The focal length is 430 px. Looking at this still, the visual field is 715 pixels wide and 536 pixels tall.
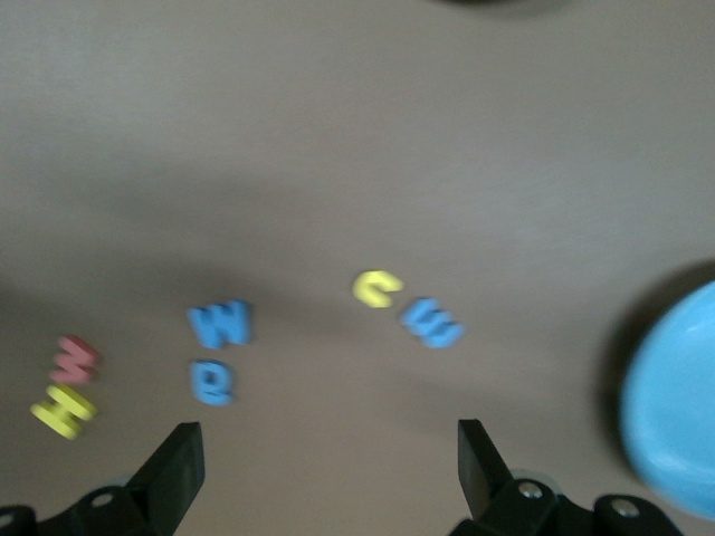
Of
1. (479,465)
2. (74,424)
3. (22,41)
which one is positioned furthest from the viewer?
(74,424)

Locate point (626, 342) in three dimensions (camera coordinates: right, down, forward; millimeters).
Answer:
(201, 55, 324)

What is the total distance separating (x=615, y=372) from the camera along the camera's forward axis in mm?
328

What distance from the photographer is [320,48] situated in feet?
0.95

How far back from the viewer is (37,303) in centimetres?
31.6

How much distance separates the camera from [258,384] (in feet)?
1.08

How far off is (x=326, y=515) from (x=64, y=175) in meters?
0.33

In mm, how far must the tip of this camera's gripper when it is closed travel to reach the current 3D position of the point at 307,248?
169

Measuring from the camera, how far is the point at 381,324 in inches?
12.68

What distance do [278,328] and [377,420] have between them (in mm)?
104

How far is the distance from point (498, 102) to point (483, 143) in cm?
3.0

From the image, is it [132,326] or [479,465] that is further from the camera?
[132,326]

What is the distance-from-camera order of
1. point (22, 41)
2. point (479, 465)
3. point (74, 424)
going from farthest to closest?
point (74, 424) > point (22, 41) > point (479, 465)

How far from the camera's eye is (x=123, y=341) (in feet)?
1.06

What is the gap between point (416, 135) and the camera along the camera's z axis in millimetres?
300

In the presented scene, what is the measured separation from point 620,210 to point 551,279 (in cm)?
6.9

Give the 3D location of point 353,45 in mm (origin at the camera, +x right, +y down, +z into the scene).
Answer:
(-4, -152, 290)

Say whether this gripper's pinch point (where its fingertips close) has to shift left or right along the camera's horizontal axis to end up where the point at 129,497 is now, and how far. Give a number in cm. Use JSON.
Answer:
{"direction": "left", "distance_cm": 4.6}

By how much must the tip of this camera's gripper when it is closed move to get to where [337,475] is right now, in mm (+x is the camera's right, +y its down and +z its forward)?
(-7, 104, 179)

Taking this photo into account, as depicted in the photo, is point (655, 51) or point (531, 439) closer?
point (655, 51)

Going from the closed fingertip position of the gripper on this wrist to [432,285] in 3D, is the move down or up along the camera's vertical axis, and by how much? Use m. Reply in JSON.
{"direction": "up", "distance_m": 0.048}

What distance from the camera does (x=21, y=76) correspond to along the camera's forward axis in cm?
29.2

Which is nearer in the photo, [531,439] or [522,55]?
[522,55]

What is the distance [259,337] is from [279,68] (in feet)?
0.63

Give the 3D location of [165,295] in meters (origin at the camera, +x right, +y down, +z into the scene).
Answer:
(-0.143, 0.019, 0.317)

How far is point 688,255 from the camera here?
0.32m

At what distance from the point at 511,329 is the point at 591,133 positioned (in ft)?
0.49
